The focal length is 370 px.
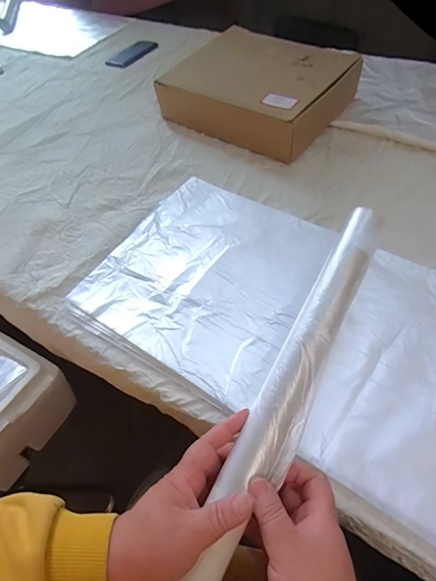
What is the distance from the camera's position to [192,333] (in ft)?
1.515

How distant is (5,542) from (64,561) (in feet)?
0.149

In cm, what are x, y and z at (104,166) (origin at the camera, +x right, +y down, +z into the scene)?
(-20.9, -22.9, 67.8)

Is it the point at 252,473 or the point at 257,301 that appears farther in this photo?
the point at 257,301

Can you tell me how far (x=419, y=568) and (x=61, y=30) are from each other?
154.7 cm

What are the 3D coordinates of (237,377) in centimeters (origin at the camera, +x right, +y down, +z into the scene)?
(2.3, 10.0, 42.4)

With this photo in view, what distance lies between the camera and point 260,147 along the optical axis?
0.670m

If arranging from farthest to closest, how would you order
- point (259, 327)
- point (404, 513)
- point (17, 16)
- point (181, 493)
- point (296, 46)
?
point (17, 16) → point (296, 46) → point (259, 327) → point (404, 513) → point (181, 493)

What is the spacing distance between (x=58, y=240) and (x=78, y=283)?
112 mm

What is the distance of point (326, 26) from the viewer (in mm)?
1660

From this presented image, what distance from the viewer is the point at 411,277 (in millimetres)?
486

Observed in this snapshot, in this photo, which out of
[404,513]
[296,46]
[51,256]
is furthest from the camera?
[296,46]

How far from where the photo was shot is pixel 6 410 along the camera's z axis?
19.67 inches

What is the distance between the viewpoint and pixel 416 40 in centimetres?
157.9

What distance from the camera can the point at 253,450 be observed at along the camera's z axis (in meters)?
0.319

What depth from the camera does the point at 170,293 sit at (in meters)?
0.496

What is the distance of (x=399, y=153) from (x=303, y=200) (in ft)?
0.702

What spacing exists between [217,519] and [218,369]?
17.1 cm

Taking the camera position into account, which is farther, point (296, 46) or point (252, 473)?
point (296, 46)

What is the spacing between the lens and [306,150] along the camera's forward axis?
67.0 cm

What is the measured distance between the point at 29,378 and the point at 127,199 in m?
0.320

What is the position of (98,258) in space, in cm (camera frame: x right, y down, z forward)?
(-17.6, -4.7, 54.2)

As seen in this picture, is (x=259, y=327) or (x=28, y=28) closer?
(x=259, y=327)
